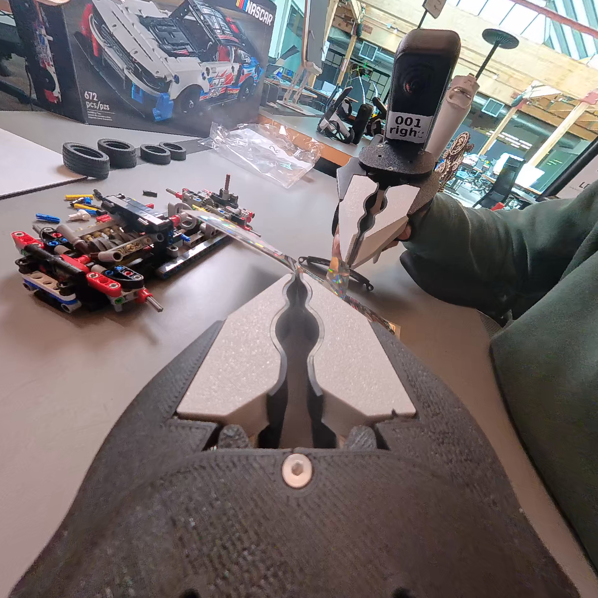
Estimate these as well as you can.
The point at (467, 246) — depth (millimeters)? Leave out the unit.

365

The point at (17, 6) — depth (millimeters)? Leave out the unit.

336

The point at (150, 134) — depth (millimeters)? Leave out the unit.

488

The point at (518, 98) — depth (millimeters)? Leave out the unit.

4824

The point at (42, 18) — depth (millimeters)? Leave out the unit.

342

